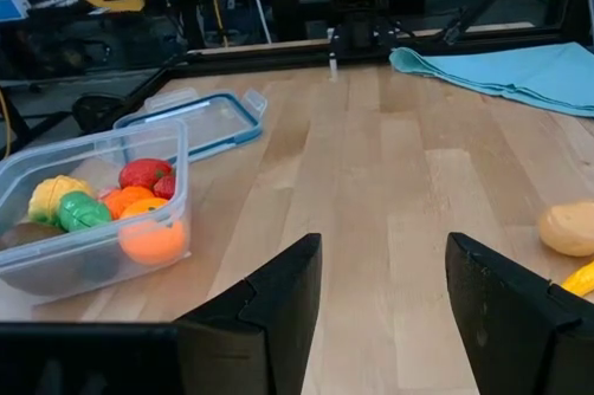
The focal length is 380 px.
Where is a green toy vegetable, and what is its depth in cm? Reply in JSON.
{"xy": [83, 213], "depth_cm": 30.2}
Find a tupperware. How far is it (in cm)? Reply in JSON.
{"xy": [42, 271], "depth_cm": 26.6}
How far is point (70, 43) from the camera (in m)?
3.234
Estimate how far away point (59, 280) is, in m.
0.279
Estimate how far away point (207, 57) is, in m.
0.754
